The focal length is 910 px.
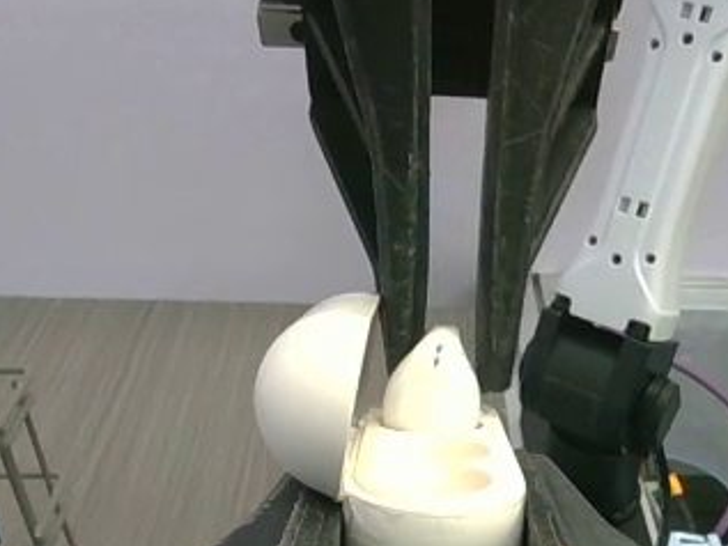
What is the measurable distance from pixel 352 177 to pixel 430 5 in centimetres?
4.1

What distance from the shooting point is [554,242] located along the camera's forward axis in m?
0.820

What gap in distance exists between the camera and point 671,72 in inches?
18.23

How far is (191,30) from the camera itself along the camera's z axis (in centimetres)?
74.8

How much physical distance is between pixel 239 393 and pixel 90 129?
0.268m

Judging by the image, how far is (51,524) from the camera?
1.489ft

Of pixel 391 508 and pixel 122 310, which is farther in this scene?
pixel 122 310

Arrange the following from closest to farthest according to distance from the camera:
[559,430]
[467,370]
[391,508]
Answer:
1. [391,508]
2. [467,370]
3. [559,430]

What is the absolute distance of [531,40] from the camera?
143 mm

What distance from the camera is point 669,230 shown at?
18.60 inches

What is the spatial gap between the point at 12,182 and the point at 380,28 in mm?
738

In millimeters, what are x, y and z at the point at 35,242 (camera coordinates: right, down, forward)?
(-292, -26, 843)

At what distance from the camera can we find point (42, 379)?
0.708m

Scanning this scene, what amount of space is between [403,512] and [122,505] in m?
0.521

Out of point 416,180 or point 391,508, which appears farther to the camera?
point 416,180

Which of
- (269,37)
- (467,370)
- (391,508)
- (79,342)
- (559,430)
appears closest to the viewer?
(391,508)

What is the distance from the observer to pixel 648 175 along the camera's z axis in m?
0.473

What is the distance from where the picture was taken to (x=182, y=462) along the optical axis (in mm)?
621

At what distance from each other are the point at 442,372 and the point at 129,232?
73.1 centimetres

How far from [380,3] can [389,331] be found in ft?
0.171

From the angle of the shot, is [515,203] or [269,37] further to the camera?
[269,37]

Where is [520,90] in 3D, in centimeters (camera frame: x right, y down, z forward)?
(2.5, -2.9, 14.4)

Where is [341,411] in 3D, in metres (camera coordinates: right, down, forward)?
(-0.003, 0.017, 0.109)
